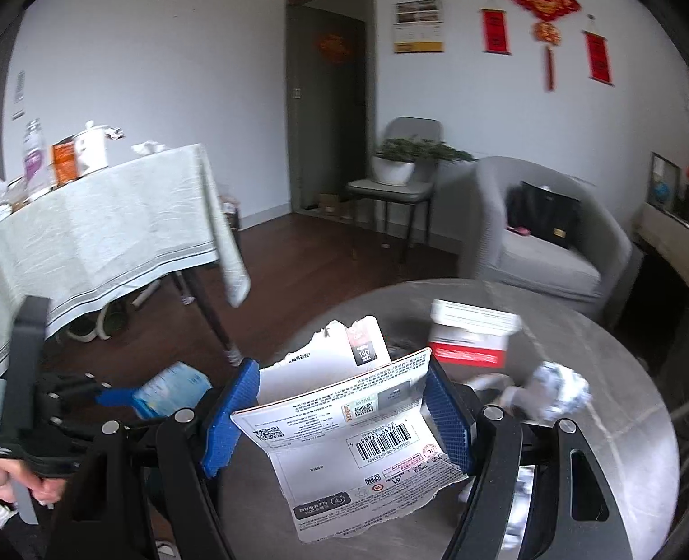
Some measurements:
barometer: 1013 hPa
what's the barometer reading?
1013 hPa

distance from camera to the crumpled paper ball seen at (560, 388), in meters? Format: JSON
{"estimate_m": 0.159}

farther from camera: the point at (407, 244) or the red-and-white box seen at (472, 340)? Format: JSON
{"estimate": "point at (407, 244)"}

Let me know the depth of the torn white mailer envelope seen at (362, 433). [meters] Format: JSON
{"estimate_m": 0.109}

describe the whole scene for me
It's a room with a dark wood floor, pale walls and red hanging decorations. A grey armchair and a chair with a potted plant on it sit at the back, and a cloth-covered table stands on the left. In front, black gripper arms hold a torn printed carton over a table with some crumpled litter on it.

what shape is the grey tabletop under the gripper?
It's round.

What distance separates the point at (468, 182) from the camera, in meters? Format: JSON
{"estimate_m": 1.424}

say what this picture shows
A gripper with blue pads holds a torn piece of printed white packaging over a grey table in a living room.

